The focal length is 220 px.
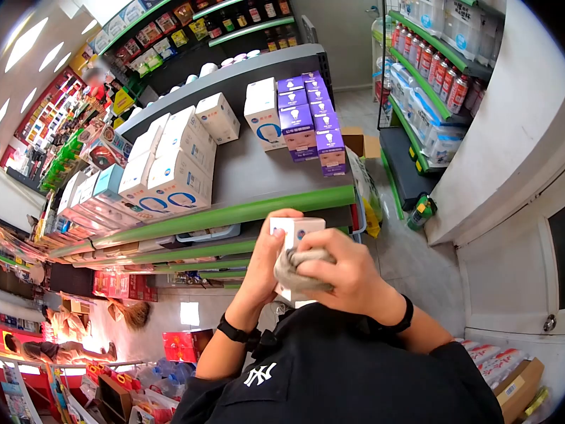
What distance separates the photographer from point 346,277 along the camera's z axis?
24.2cm

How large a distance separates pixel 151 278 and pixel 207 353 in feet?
6.876

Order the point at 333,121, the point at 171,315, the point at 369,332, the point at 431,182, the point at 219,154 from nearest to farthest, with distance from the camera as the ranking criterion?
the point at 369,332
the point at 333,121
the point at 219,154
the point at 431,182
the point at 171,315

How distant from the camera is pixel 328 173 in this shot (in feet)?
1.328

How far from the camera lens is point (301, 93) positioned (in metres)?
0.387

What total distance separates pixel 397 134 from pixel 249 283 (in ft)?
7.008

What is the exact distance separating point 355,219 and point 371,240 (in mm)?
936

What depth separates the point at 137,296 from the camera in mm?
1765

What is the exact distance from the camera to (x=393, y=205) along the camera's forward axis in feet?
5.649

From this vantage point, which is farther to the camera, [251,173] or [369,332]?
[251,173]

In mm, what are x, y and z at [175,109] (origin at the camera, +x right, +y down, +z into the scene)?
(-275, -272, 474)

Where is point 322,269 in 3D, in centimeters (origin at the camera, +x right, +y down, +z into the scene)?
(4.7, 6.7, 24.6)

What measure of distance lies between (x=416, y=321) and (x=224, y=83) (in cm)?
65.9

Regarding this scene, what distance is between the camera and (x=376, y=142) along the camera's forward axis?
1.621 m

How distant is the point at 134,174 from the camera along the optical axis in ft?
1.161

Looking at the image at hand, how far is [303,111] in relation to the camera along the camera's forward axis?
36.0 centimetres

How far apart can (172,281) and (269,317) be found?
36.51 inches

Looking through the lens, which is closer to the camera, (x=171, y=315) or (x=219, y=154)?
(x=219, y=154)

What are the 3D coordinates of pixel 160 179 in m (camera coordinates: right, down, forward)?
(-0.223, -0.064, 0.352)

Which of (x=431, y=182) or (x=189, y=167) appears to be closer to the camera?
(x=189, y=167)

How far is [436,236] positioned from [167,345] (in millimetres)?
2389

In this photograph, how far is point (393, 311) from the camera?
277 mm

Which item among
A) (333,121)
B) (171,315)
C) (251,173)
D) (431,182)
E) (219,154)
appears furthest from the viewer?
(171,315)
